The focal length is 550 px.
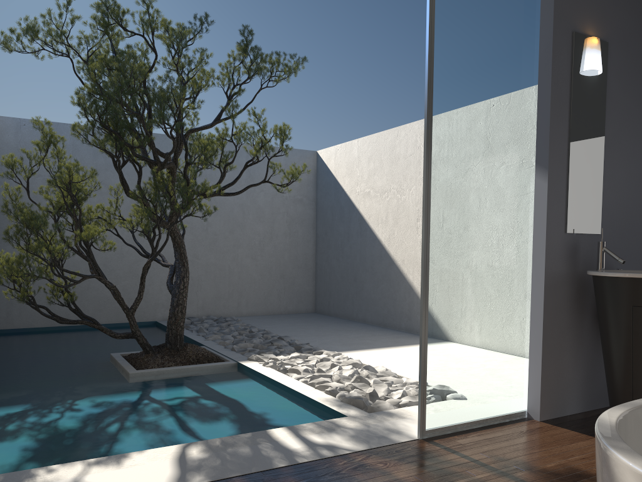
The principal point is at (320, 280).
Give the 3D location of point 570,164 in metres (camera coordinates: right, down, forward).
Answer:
(1.60, -0.75, 3.56)

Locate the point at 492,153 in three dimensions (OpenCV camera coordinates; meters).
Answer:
(1.05, -0.78, 3.39)

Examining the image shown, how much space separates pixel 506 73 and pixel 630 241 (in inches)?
60.9

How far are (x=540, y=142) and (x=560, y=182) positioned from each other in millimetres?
286

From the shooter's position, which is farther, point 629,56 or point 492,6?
point 629,56

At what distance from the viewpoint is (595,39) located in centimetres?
356

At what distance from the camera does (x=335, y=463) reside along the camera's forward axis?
2.83 m

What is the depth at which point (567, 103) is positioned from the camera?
3.53 metres

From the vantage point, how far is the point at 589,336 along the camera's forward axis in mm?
3769

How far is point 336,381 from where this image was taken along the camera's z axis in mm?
4562

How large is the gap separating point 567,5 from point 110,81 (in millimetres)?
3043

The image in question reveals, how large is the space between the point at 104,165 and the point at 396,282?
438 cm

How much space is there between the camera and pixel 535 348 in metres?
3.58

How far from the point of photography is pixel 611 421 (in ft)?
4.06

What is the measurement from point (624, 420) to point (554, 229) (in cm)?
245

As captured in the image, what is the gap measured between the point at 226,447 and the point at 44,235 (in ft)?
7.56

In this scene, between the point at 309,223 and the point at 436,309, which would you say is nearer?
the point at 436,309

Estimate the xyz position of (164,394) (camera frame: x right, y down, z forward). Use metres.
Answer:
(-1.22, 0.88, 4.32)

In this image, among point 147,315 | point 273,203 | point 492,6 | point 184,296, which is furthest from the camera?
point 273,203

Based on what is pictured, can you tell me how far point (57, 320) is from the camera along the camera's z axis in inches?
195

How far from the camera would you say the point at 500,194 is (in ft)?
11.3

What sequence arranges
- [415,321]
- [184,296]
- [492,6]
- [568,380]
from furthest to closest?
[415,321] → [184,296] → [568,380] → [492,6]

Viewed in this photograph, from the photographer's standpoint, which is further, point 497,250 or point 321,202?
point 321,202
